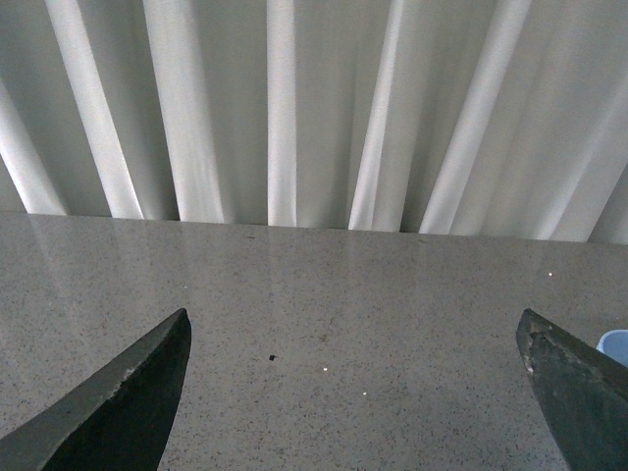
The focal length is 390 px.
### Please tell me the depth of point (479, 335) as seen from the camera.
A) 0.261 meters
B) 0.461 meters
B

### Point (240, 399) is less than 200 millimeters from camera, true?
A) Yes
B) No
B

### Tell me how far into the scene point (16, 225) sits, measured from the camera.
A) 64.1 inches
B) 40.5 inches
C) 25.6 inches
C

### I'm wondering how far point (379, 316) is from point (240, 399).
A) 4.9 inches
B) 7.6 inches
B

